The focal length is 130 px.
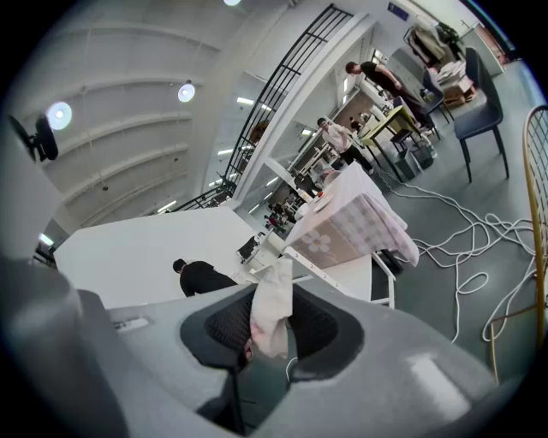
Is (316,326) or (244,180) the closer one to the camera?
(316,326)

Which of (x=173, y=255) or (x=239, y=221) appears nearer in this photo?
(x=173, y=255)

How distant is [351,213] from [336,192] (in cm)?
30.0

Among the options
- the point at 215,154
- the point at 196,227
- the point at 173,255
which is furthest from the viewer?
the point at 215,154

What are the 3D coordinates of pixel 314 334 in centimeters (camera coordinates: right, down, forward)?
(2.6, 7.5, 6.6)

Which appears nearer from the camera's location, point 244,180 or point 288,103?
point 288,103

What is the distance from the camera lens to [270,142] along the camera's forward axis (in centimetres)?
356.2

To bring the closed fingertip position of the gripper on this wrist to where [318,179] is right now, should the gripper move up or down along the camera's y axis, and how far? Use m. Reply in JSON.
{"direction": "up", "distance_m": 1.401}

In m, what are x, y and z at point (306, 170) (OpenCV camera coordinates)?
(0.974, -1.501, 3.780)

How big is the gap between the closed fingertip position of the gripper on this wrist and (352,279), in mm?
669

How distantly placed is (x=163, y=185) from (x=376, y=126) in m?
7.04

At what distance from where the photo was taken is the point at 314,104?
10.306 ft

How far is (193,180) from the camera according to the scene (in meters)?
5.53

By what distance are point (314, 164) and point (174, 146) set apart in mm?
5145

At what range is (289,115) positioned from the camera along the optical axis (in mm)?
2939

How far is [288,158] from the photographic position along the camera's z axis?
507.1 centimetres

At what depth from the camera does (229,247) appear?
2603mm

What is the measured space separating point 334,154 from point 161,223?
4.48 metres

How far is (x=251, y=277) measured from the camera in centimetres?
240.6

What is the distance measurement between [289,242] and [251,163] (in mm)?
3953

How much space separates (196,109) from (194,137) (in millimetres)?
1092

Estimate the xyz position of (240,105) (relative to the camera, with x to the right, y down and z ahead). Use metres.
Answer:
(-1.236, -4.003, 3.590)

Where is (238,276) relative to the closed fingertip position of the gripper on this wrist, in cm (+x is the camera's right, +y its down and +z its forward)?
(-67.6, 101.4, 212.2)

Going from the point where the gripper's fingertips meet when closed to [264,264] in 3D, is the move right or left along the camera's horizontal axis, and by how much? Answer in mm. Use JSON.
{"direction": "left", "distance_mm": 200}

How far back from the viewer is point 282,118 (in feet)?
9.98

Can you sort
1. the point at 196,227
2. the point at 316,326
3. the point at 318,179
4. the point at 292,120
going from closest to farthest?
the point at 316,326 < the point at 196,227 < the point at 292,120 < the point at 318,179

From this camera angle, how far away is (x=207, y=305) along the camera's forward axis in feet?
0.21
